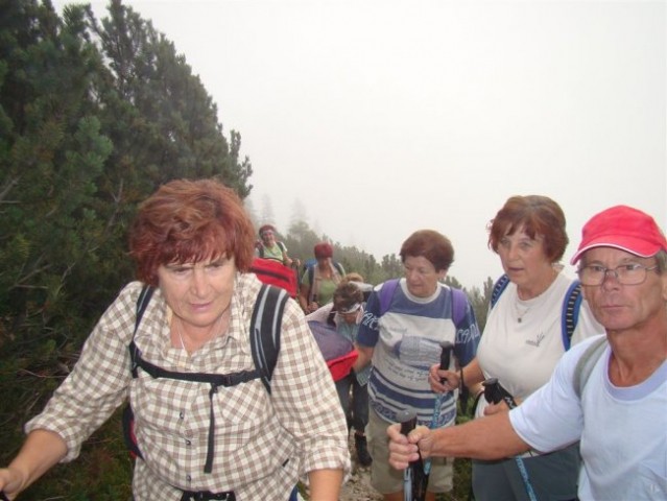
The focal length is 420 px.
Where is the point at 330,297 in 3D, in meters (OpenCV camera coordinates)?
(-0.05, 0.71, 6.25)

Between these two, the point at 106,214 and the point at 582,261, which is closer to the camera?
the point at 582,261

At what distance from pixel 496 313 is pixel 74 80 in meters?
3.25

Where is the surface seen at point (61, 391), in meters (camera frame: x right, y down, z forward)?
(-1.00, 0.52, 1.54)

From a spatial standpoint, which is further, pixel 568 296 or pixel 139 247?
pixel 568 296

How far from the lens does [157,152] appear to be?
5.32 metres

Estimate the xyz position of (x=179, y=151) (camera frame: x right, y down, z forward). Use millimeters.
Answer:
(-2093, -1336, 5691)

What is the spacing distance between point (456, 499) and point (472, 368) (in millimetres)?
2053

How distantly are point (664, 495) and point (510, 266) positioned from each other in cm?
124

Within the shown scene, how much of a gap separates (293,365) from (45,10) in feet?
13.3

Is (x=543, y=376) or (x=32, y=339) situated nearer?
(x=543, y=376)

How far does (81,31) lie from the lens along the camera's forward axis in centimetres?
325

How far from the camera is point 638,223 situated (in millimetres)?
1440

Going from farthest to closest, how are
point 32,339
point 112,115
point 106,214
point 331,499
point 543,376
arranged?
1. point 112,115
2. point 106,214
3. point 32,339
4. point 543,376
5. point 331,499

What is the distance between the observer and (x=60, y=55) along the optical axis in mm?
2955

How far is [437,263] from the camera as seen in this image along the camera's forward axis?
9.76ft

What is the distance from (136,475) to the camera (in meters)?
1.66

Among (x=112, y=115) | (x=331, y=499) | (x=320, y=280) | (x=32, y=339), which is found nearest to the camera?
(x=331, y=499)

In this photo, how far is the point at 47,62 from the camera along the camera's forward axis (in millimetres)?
2988

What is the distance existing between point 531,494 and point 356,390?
8.15 feet

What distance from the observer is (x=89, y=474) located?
3.34 meters

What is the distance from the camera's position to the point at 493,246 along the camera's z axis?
2547 mm

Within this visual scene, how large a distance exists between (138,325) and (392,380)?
204 centimetres
